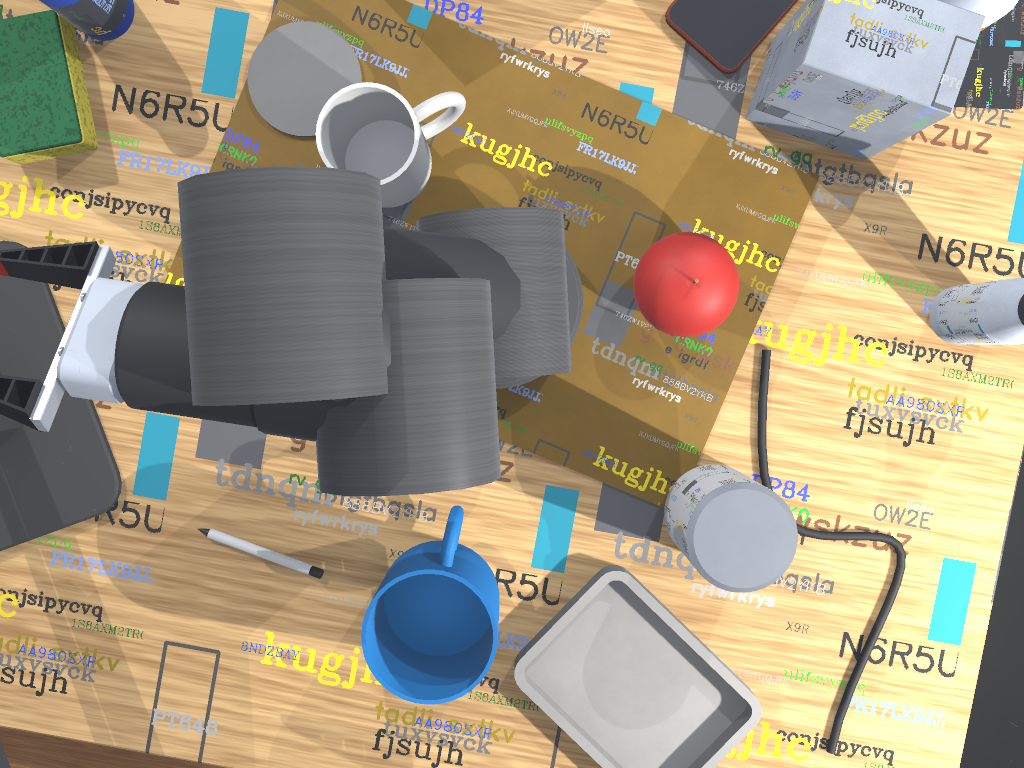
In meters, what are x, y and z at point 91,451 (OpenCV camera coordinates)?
(-0.318, 0.051, 0.787)

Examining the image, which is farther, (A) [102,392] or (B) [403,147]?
(B) [403,147]

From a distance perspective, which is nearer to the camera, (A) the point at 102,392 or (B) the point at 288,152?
(A) the point at 102,392

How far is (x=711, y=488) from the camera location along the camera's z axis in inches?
27.45

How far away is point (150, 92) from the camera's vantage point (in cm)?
78.7

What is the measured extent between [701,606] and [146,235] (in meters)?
0.510

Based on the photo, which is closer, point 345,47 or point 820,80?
point 820,80

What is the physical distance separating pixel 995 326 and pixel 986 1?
20.7 cm

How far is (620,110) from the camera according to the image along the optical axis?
2.576 ft

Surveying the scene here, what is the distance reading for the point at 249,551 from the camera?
79.3cm

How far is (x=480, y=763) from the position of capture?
0.806 metres

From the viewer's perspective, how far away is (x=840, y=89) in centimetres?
65.3

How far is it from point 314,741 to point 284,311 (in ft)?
1.518

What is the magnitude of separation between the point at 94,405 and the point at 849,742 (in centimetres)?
63.5

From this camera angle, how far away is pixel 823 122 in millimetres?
730

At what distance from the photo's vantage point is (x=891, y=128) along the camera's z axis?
694mm

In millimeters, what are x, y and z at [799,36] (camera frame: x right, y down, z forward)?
(185, -224, 672)
